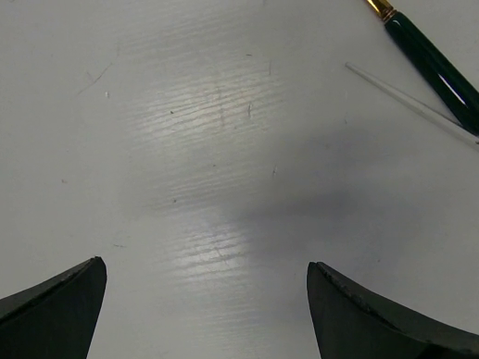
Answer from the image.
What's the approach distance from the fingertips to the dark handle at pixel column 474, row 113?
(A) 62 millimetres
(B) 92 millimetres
(B)
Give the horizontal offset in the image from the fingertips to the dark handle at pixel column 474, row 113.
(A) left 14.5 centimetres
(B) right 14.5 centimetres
(B)
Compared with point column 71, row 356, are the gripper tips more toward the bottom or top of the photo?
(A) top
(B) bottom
(A)
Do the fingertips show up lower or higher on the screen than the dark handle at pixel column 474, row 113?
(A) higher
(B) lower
(B)
